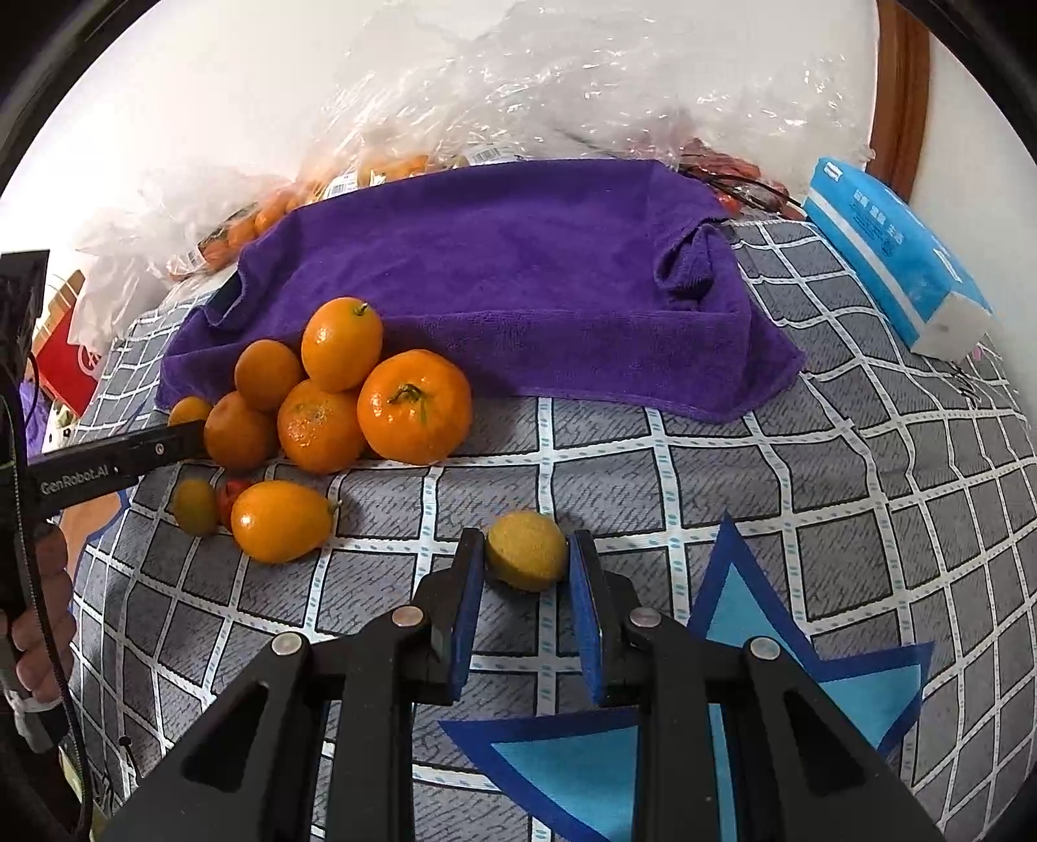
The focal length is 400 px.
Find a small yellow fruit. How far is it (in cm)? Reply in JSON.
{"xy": [527, 549], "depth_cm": 10.8}
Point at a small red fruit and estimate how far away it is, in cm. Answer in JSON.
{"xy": [229, 497], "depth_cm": 13.4}
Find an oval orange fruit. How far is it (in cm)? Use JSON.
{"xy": [280, 520], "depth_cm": 12.1}
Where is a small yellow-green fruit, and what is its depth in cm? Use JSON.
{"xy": [193, 506], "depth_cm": 13.5}
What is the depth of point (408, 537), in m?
0.14
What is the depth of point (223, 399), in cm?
15.4
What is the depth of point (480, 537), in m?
0.11
